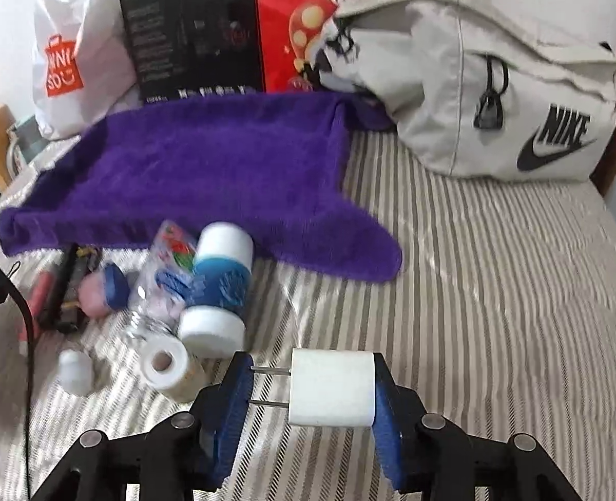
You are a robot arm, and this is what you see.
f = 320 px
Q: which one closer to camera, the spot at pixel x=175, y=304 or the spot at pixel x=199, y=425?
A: The spot at pixel x=199, y=425
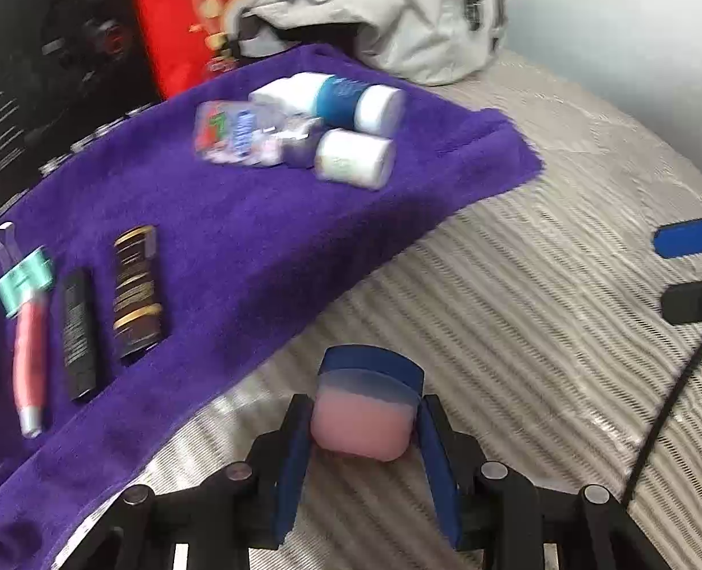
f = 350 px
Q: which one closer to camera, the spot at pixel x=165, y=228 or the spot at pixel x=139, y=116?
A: The spot at pixel x=165, y=228
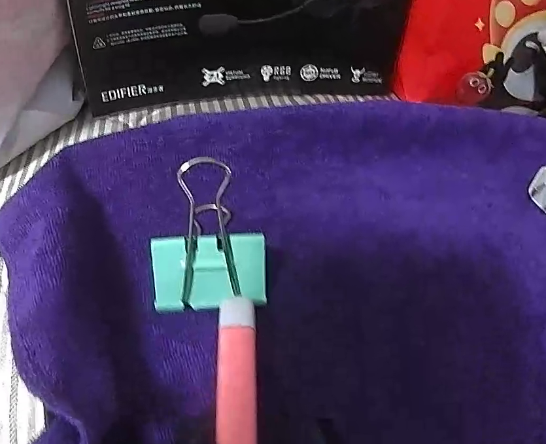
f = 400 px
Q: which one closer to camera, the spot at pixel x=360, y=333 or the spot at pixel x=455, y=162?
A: The spot at pixel x=360, y=333
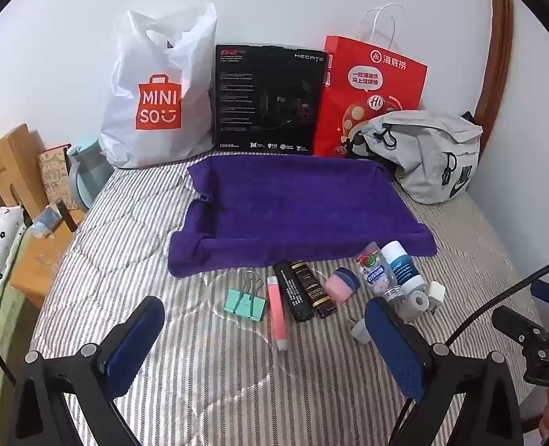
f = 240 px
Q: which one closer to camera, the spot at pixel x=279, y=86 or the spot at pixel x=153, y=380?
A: The spot at pixel x=153, y=380
